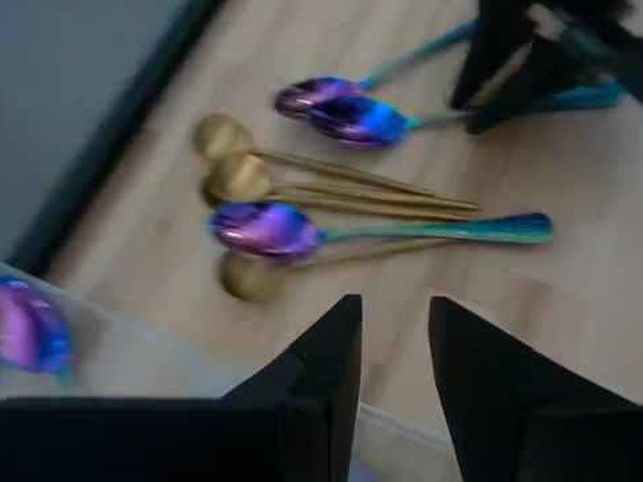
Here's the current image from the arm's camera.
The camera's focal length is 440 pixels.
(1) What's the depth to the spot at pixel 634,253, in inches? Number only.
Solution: 9.0
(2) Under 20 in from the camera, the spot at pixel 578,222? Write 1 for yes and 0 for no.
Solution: 1
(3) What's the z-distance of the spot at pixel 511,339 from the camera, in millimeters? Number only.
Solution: 77
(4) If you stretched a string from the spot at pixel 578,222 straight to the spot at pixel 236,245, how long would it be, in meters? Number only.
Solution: 0.205
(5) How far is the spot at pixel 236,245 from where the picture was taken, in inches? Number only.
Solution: 10.6
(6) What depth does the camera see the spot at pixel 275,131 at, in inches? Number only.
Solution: 12.8
